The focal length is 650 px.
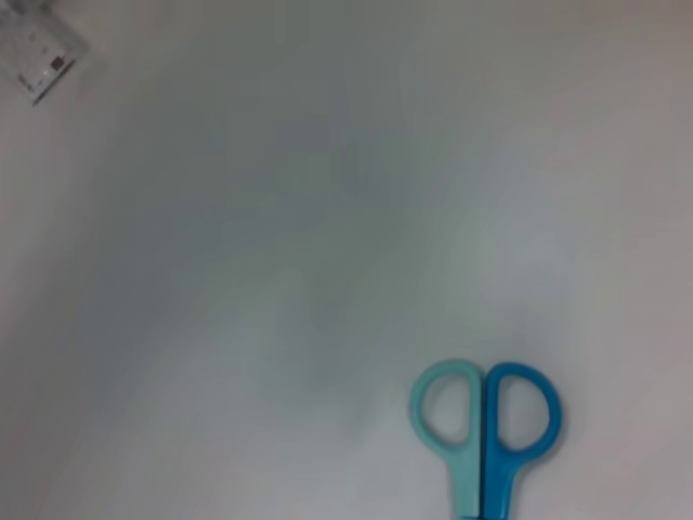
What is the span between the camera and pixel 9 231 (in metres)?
0.290

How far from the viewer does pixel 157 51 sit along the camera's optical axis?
0.281 metres

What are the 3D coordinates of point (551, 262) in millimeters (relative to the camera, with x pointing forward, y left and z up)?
(241, -73, 0)

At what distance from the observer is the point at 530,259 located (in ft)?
0.798

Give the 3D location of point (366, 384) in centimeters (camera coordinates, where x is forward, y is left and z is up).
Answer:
(25.2, -0.5, -4.7)

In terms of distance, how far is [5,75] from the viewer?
0.295 m

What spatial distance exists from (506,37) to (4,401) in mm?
256

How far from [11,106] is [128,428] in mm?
152

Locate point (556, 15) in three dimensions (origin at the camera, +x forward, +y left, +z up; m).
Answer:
(0.247, -0.076, 0.092)

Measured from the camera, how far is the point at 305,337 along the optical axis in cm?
25.9

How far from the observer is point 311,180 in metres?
0.263

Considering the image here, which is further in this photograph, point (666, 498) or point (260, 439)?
point (260, 439)

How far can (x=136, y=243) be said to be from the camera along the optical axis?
0.277 metres

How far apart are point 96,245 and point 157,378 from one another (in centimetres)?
6.3

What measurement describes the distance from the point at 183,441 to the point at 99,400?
0.041 metres

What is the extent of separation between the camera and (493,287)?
24.5cm

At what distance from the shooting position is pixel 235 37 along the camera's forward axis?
0.900 ft

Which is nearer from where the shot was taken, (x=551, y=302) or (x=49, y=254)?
(x=551, y=302)

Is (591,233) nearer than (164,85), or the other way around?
(591,233)

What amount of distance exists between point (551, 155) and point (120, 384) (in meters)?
0.194

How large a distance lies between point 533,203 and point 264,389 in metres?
0.126
